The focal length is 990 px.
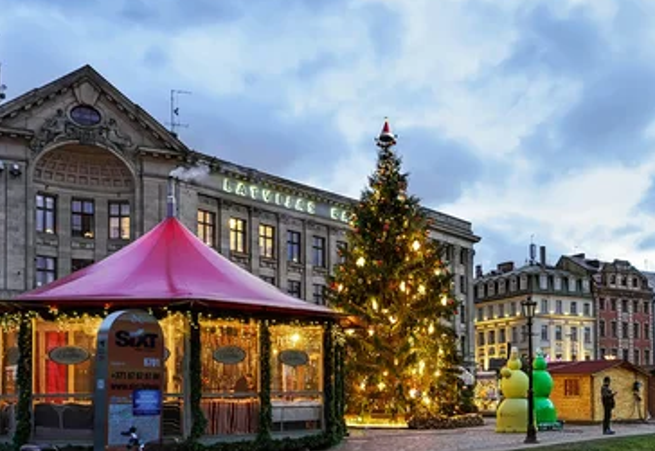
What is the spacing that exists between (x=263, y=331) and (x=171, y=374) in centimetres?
227

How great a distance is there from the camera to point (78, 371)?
849 inches

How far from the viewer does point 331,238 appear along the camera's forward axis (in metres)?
61.4

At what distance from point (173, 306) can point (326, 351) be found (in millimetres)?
4604

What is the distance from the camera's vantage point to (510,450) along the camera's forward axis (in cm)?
2243

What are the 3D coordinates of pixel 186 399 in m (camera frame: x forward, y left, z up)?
(21.24, 2.99, -3.71)

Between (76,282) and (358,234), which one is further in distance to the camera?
(358,234)

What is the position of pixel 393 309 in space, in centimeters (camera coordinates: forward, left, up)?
(3310, -221, -284)

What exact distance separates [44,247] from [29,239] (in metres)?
0.96

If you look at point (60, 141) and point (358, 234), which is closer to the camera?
point (358, 234)

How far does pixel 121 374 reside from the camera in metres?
10.1

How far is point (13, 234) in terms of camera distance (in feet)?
153

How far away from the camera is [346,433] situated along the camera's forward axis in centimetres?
2704

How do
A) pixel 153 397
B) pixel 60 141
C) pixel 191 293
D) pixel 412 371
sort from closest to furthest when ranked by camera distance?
pixel 153 397 < pixel 191 293 < pixel 412 371 < pixel 60 141

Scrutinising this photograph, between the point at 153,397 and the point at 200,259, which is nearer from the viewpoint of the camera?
the point at 153,397

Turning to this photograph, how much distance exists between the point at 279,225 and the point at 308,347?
1343 inches

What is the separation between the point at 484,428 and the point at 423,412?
2.11 m

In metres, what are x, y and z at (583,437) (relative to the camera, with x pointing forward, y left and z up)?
(27.06, -7.15, -5.93)

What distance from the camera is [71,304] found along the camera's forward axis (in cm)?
2113

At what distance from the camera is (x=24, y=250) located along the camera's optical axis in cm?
4704

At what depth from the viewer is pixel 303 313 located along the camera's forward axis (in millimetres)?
22746

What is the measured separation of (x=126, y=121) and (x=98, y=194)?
391 centimetres

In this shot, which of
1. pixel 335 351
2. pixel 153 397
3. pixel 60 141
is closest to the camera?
pixel 153 397
